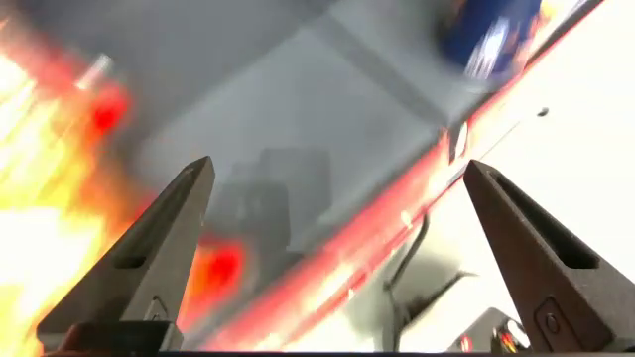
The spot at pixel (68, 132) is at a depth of 15.8 centimeters.
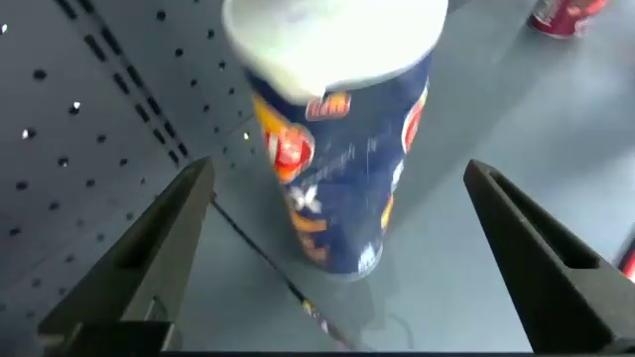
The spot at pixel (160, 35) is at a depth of 20.8 centimeters.
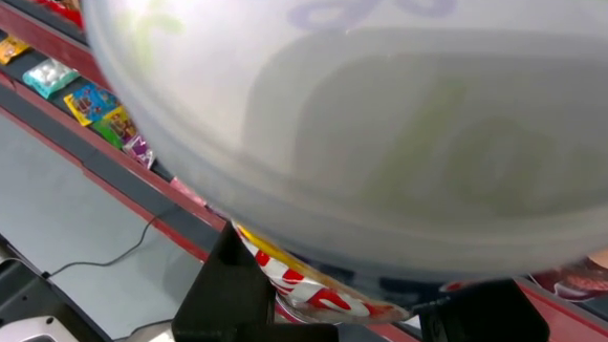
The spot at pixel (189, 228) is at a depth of 117.7 centimeters.
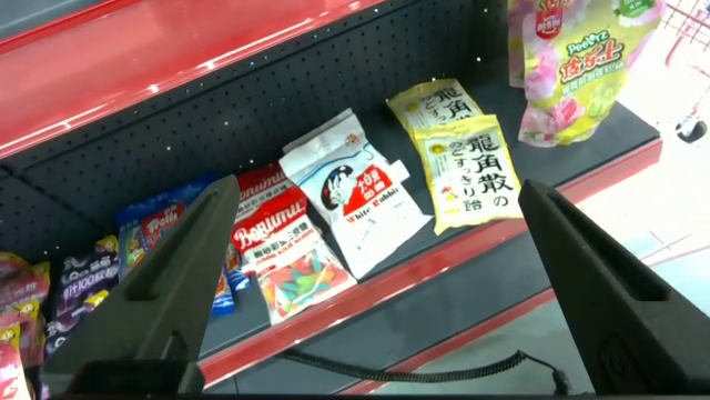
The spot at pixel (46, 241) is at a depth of 59.7 centimeters.
